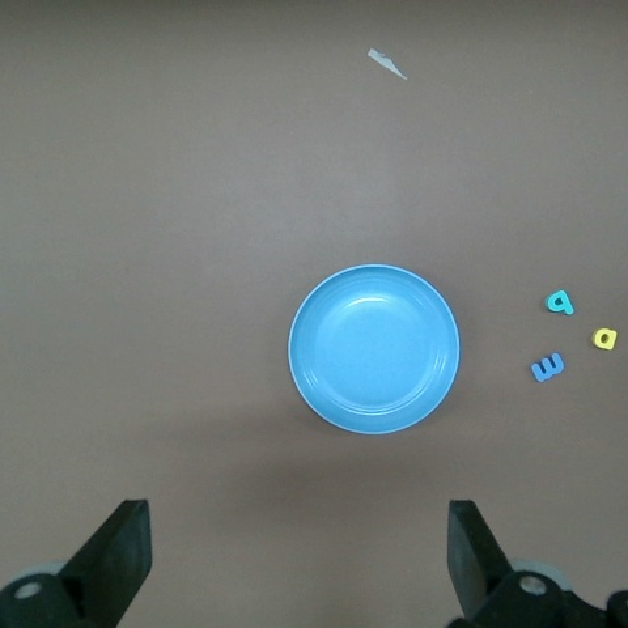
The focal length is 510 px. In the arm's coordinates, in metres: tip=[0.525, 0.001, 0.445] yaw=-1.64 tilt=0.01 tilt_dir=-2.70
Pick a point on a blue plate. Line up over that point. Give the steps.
Blue plate: at (373, 346)
Where the gripper would land: (323, 337)
Error right in the image ≈ 0.060 m
Error up in the image ≈ -0.011 m
Image right, in the arm's axes = (cos(yaw), sin(yaw)) = (cos(-1.64), sin(-1.64)) = (-0.069, -0.998)
Image up, in the arm's axes = (-sin(yaw), cos(yaw)) = (0.998, -0.069)
Move = error right * image right + error up * image up = 0.060 * (-0.069, -0.998) + (-0.011) * (0.998, -0.069) = (-0.015, -0.059) m
Target = tip + move = (0.525, 0.001) + (-0.015, -0.059) = (0.510, -0.058) m
Length of the move = sqrt((-0.015)^2 + (-0.059)^2) = 0.061 m
Lined up already (within 0.02 m)? 0.061 >= 0.02, so no
